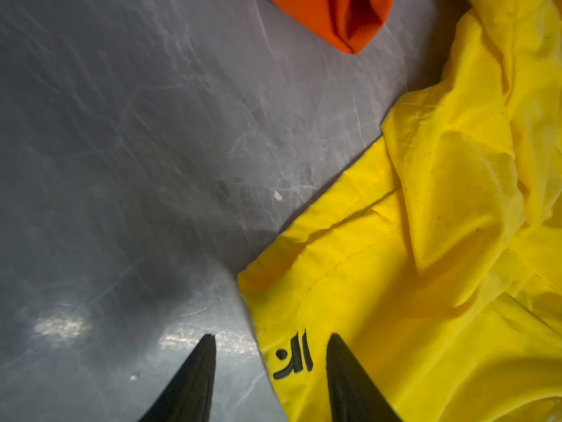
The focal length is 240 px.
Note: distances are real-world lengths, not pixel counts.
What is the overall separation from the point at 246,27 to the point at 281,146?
0.176 ft

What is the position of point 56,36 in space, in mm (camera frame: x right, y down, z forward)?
(-80, -59, 81)

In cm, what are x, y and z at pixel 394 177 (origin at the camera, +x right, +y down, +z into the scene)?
(7.7, -2.2, 16.4)

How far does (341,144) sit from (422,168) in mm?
55

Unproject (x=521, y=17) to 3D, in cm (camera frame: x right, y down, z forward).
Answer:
(12.8, -9.6, 13.2)

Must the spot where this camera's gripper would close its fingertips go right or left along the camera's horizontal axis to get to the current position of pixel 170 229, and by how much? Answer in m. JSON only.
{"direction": "left", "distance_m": 0.046}

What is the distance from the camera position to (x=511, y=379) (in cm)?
23.7

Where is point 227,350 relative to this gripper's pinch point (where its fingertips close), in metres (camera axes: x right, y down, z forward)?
(-0.024, 0.018, 0.030)

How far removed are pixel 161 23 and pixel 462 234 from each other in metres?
0.197

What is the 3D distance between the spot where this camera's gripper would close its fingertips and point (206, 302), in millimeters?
41

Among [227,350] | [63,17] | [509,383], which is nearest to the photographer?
[63,17]

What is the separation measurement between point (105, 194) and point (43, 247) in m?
0.028

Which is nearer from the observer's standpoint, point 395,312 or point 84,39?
point 84,39

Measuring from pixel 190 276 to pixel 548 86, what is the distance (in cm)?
24.8

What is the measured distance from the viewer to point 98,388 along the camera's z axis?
9.7cm

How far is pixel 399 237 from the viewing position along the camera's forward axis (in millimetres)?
170

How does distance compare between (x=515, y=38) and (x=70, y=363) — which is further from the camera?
(x=515, y=38)

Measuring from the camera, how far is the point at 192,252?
0.110 meters

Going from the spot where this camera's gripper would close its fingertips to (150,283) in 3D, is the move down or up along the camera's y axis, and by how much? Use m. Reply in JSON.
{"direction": "up", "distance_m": 0.021}

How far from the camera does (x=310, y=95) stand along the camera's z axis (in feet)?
0.434

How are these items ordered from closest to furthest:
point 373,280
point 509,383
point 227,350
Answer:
point 227,350 < point 373,280 < point 509,383

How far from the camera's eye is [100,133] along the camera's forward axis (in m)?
0.090

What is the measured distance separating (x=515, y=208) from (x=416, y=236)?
64 mm

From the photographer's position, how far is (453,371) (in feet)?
0.683

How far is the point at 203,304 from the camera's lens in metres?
0.116

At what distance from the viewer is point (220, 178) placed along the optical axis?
11.3 cm

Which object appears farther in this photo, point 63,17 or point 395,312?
point 395,312
